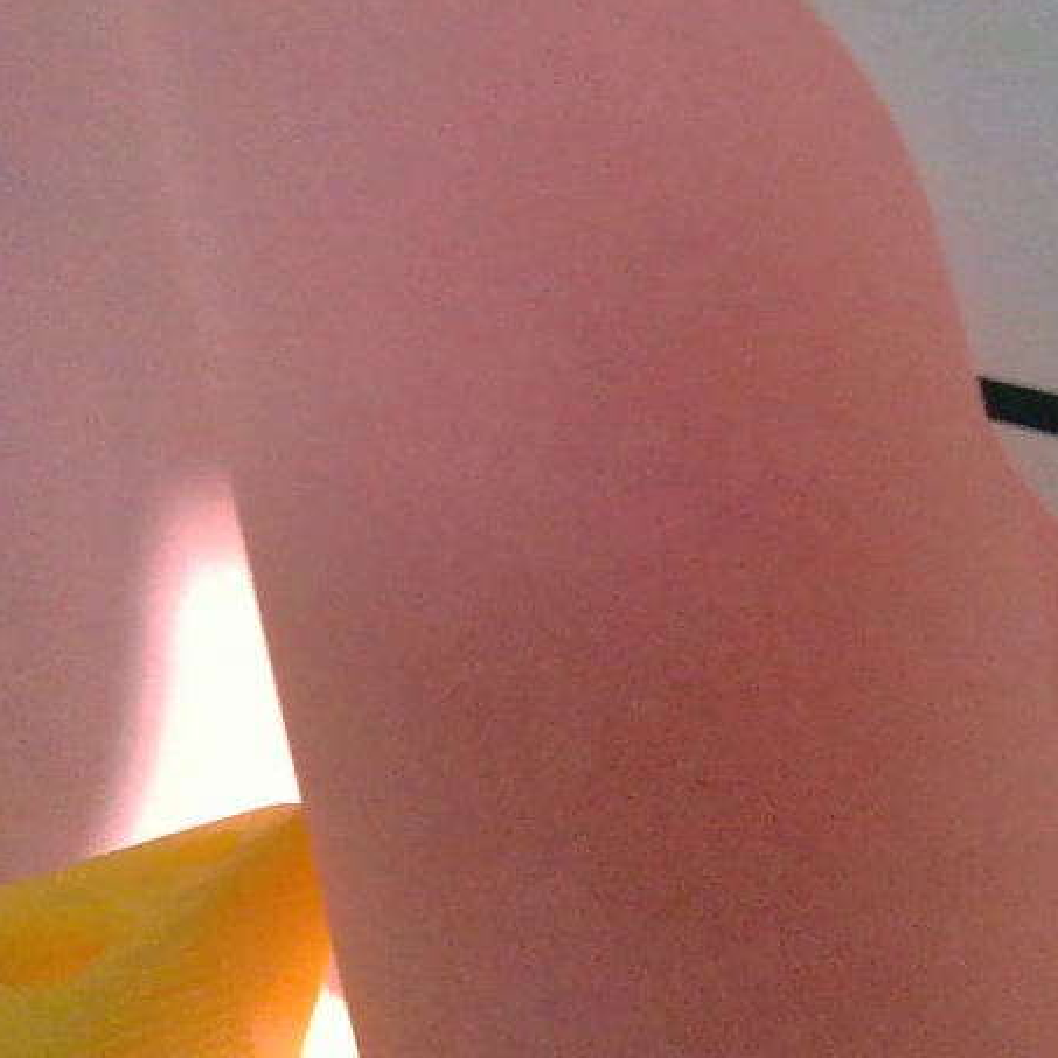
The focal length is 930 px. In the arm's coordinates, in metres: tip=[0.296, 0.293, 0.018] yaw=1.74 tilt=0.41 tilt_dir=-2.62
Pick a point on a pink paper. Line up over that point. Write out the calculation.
Pink paper: pixel (704, 683)
Where the gripper would land: (694, 817)
Error right in the image ≈ 0.003 m
Error up in the image ≈ 0.019 m
Image right, in the arm's axes = (cos(yaw), sin(yaw)) = (cos(1.74), sin(1.74)) = (-0.168, 0.986)
Image up, in the arm's axes = (-sin(yaw), cos(yaw)) = (-0.986, -0.168)
Move = error right × image right + error up × image up = 0.003 × (-0.168, 0.986) + 0.019 × (-0.986, -0.168) = (-0.019, 0.000) m
Goal = tip + move = (0.296, 0.293) + (-0.019, 0.000) = (0.277, 0.293) m
Distance to move = √((-0.019)² + 0.000²) = 0.019 m
Lined up already (within 0.02 m)? 0.019 < 0.02, so yes
